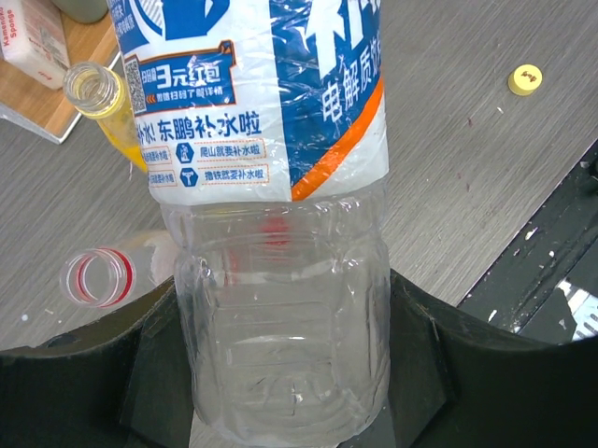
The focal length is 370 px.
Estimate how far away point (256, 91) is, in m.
0.072
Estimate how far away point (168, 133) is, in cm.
7.8
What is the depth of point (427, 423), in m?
0.084
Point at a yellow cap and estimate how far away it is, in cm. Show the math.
Location: (526, 78)
Edges: (515, 70), (535, 90)
Apparent size = √((535 − 515)² + (90 − 70)²) = 28 px
Physical size ≈ 3.0 cm
Depth = focal length × physical size ÷ apparent size = 370 × 3.0 ÷ 28 = 39.6 cm
